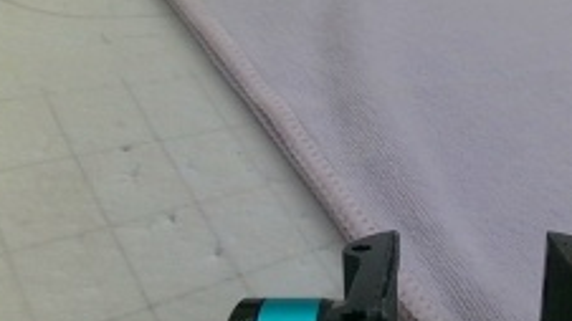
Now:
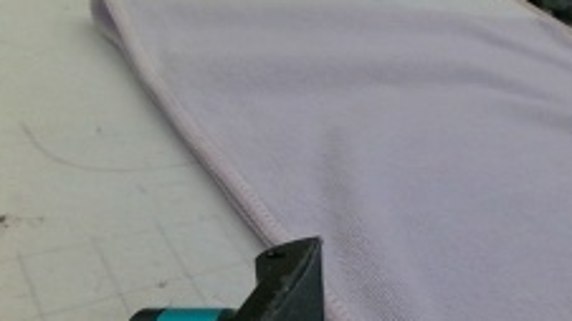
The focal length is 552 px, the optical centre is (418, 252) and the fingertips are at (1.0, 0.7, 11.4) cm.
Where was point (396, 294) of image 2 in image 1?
[403, 170]
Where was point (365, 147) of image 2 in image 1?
[373, 8]
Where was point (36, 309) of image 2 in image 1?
out of view
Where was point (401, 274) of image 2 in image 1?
[410, 149]
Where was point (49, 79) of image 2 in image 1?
out of view
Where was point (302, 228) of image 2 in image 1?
[294, 92]
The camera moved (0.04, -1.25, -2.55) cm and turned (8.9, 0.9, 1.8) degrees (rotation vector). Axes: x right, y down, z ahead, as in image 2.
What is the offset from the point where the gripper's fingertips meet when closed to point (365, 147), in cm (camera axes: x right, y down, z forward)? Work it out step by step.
In image 1: (373, 8)
Lens distortion: small
Without the rotation = (373, 8) rotated by (-8.9, -0.9, -1.8) degrees = (361, 106)
Disparity in y = 106 - 147 = -41 px
Pixels from centre = 106 - 252 = -146 px
Depth = (focal length * move down - pixels from centre * move ahead) / disparity = (552 * (-1.25) - (-146) * (-2.55)) / (-41) = (-690 - 372.3) / (-41) = -1062.3 / (-41) = 25.9 cm
Right of the camera = (x - centre x) * depth / focal length = (365 - 418) * 25.9 / 552 = -2.5 cm
Down from the camera = (y - centre y) * depth / focal length = (147 - 252) * 25.9 / 552 = -4.9 cm
Offset = (right, down, depth) - fingertips = (-2.5, -4.9, 25.9) - (1.0, 0.7, 11.4) = (-3.5, -5.6, 14.5) cm
Between the fingers? no
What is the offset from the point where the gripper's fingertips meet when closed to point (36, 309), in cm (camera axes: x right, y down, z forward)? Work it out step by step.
In image 1: out of view, so can't triangulate
Depth: about 14.7 cm
Right of the camera = (x - centre x) * depth / focal length = (36 - 418) * 14.7 / 552 = -10.2 cm
Down from the camera = (y - centre y) * depth / focal length = (309 - 252) * 14.7 / 552 = 1.5 cm
Offset = (right, down, depth) - fingertips = (-10.2, 1.5, 14.7) - (1.0, 0.7, 11.4) = (-11.2, 0.8, 3.3) cm
Between the fingers? no
